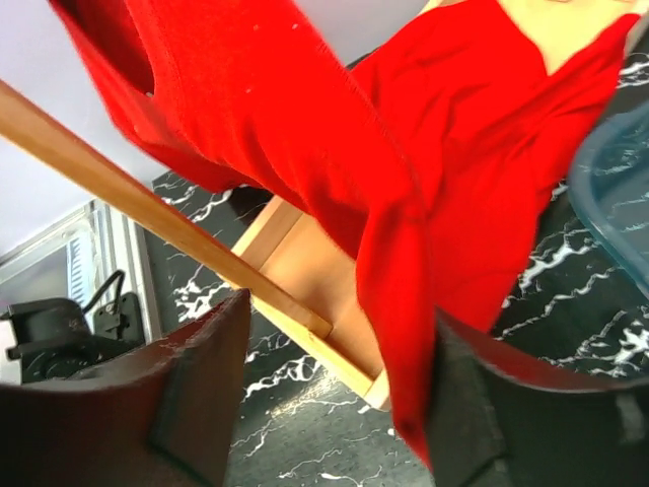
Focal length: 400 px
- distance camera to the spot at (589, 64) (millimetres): 378
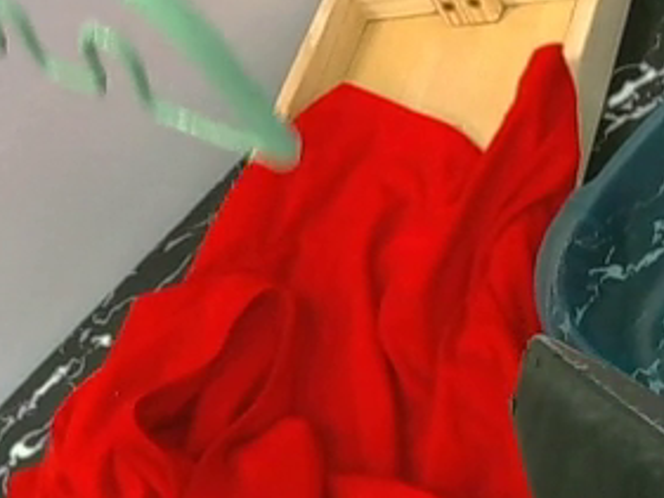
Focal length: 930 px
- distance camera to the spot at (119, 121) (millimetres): 735
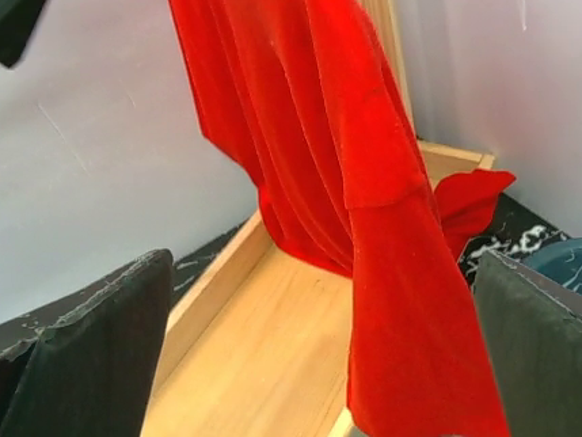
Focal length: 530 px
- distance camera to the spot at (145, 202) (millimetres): 666
